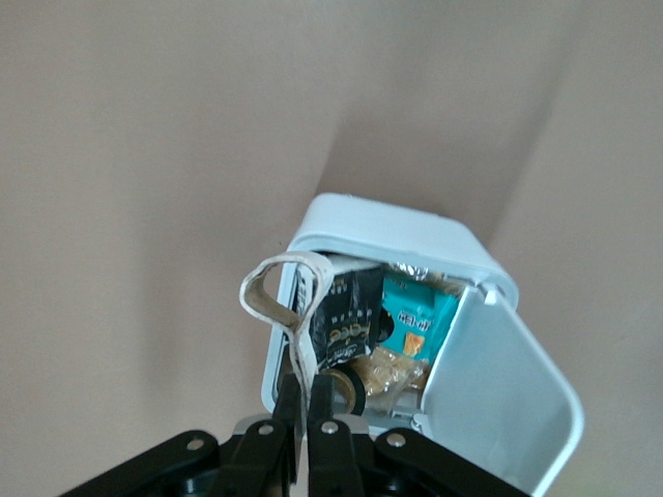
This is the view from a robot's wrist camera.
Query: Would the surface at <157, 442> be farther from the viewpoint than the surface at <198, 239>? (yes/no)
Result: yes
Query: Please tell me the depth of the surface at <134, 230> as seen from the camera. Give it in cm.
Result: 36.9
Query: depth of the surface at <106, 340>
Give it in cm.
Result: 41.9
Query: Is it the case that the surface at <575, 234> is closer to the camera than the surface at <466, 387>? (yes/no)
Result: no
Query: Depth to the surface at <427, 166>, please. Give it in cm.
Result: 33.3
